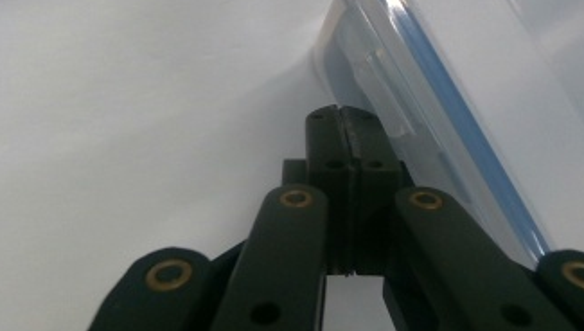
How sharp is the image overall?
It is somewhat soft and grainy rather than crisp.

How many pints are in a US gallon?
Eight pints

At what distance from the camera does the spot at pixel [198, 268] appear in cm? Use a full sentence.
The distance between the lens and the spot at pixel [198, 268] is 6.3 cm.

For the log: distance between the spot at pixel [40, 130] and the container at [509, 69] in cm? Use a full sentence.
In the real scene, the spot at pixel [40, 130] and the container at [509, 69] are separated by 17.1 cm, point to point.

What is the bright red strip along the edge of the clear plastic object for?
The strip is blue, not red.

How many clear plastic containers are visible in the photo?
One

